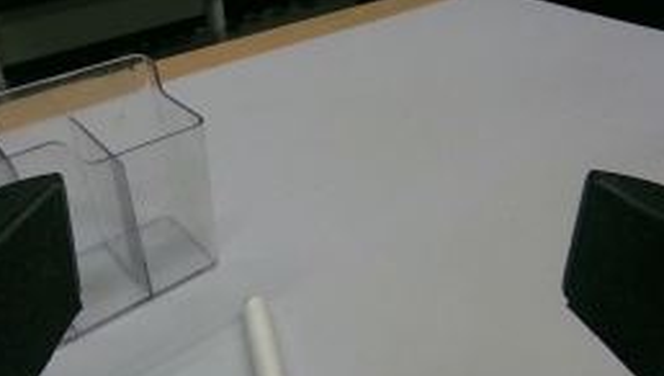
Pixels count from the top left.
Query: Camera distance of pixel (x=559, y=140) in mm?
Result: Roughly 424mm.
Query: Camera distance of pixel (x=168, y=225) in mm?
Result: Roughly 263mm.
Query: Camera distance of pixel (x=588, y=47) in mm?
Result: Roughly 578mm.
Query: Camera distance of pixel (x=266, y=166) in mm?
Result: Roughly 389mm.
